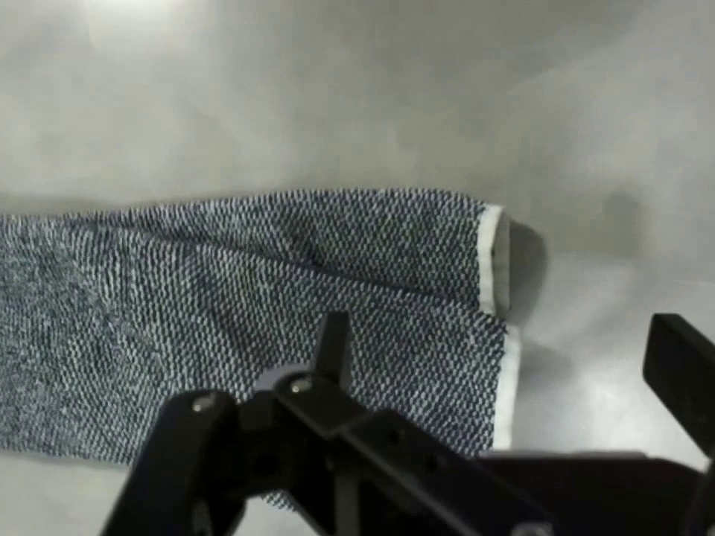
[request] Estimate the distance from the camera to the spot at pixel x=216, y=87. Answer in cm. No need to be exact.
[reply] 30 cm.
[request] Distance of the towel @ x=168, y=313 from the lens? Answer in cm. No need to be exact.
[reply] 26 cm.
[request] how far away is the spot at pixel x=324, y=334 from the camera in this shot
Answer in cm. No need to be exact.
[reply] 14 cm.
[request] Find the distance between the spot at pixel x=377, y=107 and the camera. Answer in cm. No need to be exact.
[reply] 27 cm.
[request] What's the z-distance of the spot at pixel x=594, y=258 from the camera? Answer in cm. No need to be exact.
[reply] 25 cm.
